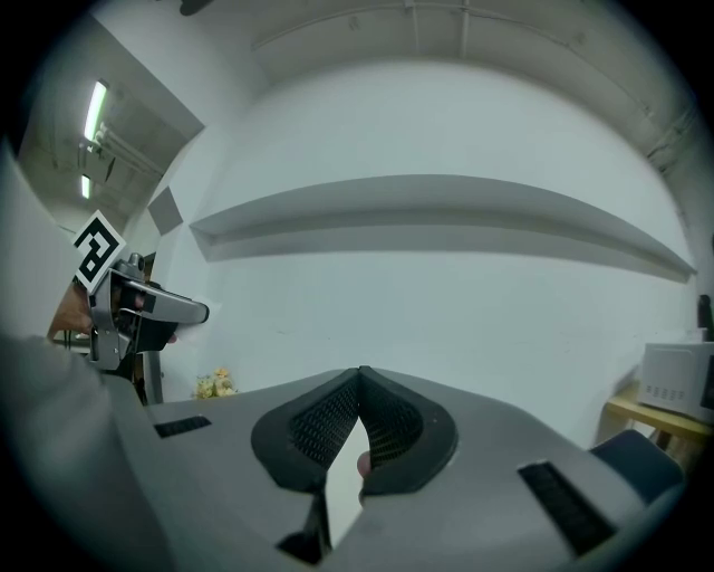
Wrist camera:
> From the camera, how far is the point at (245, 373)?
54.7 cm.
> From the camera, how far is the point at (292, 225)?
62.0 cm.
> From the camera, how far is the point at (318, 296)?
54.0 cm.
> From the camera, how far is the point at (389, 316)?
48.0 cm.
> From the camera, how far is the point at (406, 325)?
46.5 cm.
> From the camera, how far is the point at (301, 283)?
56.4 cm.
